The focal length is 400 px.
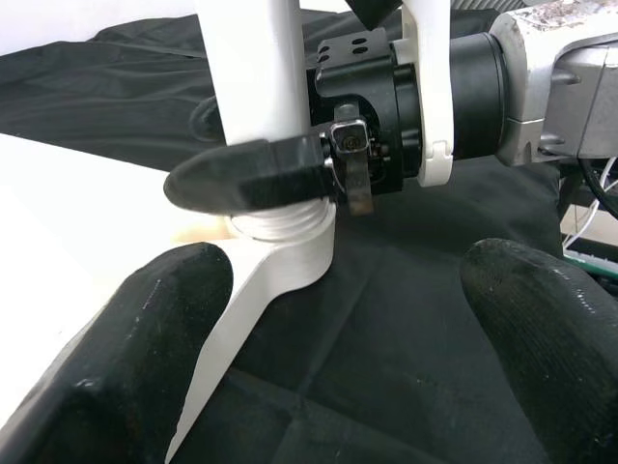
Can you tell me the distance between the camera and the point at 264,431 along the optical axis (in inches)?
6.44

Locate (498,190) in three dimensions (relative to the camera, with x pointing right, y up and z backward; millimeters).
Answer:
(129, 28, -272)

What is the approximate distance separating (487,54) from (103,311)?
5.56 inches

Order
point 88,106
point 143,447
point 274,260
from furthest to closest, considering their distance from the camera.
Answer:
point 88,106 → point 274,260 → point 143,447

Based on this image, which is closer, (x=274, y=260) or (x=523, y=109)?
(x=523, y=109)

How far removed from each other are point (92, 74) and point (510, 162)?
52.3cm

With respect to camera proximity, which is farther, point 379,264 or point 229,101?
point 379,264

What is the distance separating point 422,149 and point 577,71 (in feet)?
0.177

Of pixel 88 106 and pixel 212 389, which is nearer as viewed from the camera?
pixel 212 389

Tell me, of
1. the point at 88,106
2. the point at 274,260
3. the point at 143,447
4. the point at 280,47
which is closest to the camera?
the point at 143,447

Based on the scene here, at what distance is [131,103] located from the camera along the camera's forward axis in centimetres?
42.6

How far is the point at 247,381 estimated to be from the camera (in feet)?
0.596

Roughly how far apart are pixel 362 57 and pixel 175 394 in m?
0.123

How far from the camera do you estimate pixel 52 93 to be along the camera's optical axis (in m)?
0.465

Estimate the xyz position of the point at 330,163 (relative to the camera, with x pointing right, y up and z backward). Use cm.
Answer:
(0.6, 2.3, -13.3)

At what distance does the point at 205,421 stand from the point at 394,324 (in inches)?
3.98

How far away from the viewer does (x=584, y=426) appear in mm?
61

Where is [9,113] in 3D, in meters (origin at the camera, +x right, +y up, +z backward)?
(-0.335, 0.129, -0.432)

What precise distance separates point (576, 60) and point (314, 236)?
119mm

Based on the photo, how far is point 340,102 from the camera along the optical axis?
0.457 ft

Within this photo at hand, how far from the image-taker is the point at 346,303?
21.5 centimetres

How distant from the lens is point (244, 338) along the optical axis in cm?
18.9

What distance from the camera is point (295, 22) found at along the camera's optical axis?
0.436 feet
